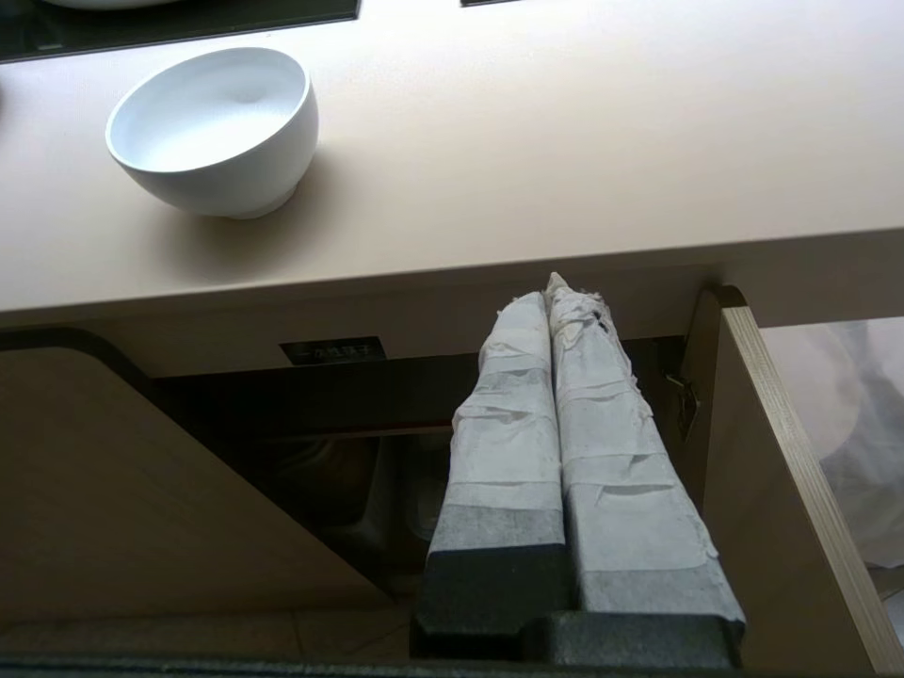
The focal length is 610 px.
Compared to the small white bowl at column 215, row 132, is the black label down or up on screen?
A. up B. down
B
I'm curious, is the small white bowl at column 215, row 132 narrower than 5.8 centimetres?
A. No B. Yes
A
